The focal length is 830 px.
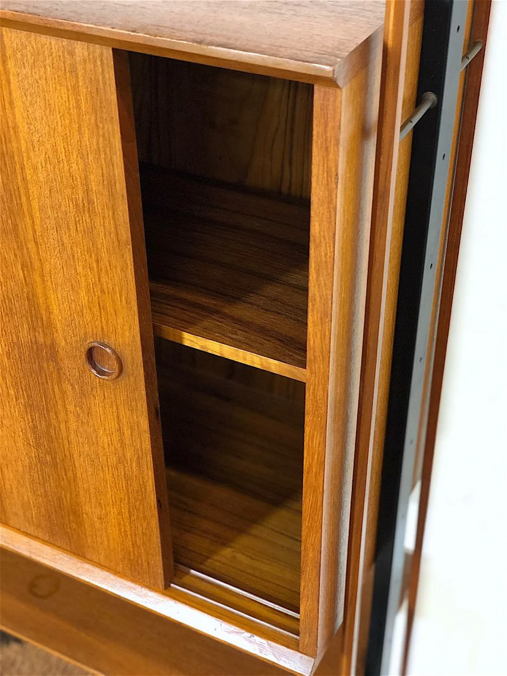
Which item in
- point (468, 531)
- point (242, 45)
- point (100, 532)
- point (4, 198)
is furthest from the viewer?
point (468, 531)

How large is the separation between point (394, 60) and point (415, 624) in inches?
31.9

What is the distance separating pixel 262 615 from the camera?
2.46ft

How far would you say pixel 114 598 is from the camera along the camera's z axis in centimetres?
112

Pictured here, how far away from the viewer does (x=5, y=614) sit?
3.63 feet

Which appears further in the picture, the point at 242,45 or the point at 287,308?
the point at 287,308

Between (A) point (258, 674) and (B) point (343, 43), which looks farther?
(A) point (258, 674)

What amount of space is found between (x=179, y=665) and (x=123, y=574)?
30 cm

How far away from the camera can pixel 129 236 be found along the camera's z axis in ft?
1.91

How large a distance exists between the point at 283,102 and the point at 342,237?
0.34 m

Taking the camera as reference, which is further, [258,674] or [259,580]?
[258,674]

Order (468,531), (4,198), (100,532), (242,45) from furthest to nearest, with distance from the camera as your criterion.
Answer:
(468,531)
(100,532)
(4,198)
(242,45)

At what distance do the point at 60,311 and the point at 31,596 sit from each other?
619 millimetres

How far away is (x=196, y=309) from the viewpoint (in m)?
0.66

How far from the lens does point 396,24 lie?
495 mm

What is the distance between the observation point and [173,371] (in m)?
1.06

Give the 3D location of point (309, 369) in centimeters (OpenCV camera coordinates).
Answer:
(4, 2, 58)

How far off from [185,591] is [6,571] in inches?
19.1

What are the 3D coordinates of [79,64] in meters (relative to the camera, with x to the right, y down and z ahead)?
(-0.11, -0.17, 0.52)

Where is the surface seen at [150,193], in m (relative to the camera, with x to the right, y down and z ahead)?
(-0.10, -0.15, 0.84)

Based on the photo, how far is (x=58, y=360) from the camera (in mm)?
686

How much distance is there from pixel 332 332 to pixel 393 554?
395 millimetres

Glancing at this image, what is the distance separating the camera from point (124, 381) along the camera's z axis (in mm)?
661
